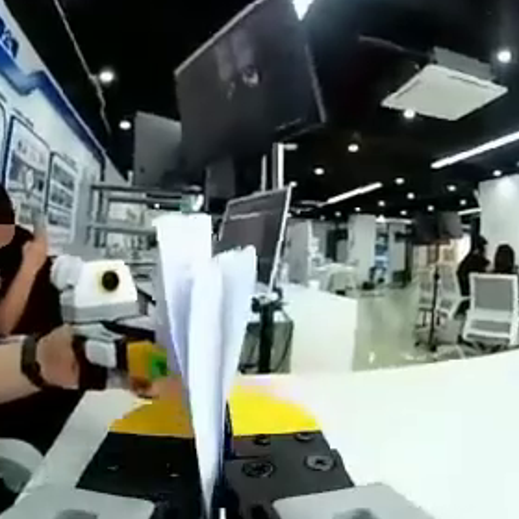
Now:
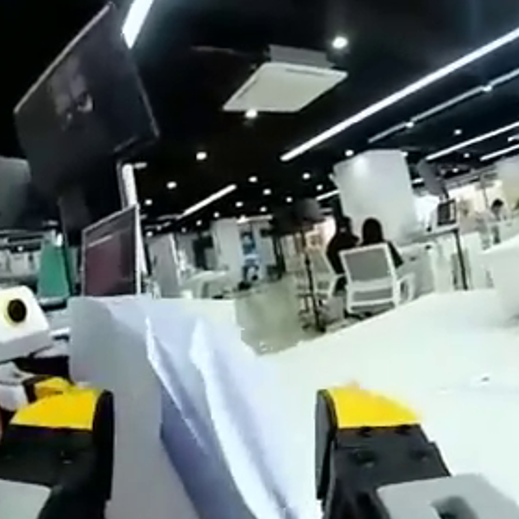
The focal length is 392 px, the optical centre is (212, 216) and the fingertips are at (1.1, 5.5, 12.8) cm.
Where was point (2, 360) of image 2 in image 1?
[91, 320]
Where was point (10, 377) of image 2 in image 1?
[100, 335]
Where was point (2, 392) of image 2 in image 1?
[92, 346]
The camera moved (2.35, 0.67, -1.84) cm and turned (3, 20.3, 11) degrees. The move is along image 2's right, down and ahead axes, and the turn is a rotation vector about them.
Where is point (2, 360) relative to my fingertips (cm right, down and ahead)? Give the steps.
In image 1: (91, 320)
Lens distortion: too large to triangulate
Estimated depth ≈ 28.1 cm
Right of the camera ≈ -17.8 cm
Down from the camera ≈ 12.2 cm
Offset = (right, down, depth) − fingertips = (-17.8, 12.2, 28.1) − (1.1, 5.5, 12.8) = (-18.9, 6.7, 15.3) cm
If I closed now, would that point be between the fingertips? no
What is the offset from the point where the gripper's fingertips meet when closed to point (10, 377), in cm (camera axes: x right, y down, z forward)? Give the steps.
In image 1: (100, 335)
Lens distortion: too large to triangulate
Estimated depth ≈ 26.1 cm
Right of the camera ≈ -16.0 cm
Down from the camera ≈ 12.7 cm
Offset = (right, down, depth) − fingertips = (-16.0, 12.7, 26.1) − (1.1, 5.5, 12.8) = (-17.1, 7.2, 13.3) cm
If I closed now, would that point be between the fingertips? no
